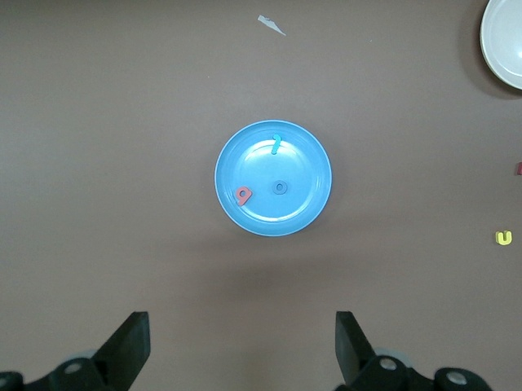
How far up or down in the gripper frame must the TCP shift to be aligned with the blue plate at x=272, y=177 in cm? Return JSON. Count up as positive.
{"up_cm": 7}
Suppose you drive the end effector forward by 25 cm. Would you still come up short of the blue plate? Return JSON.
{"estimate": true}
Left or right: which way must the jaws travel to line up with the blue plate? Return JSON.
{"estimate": "right"}
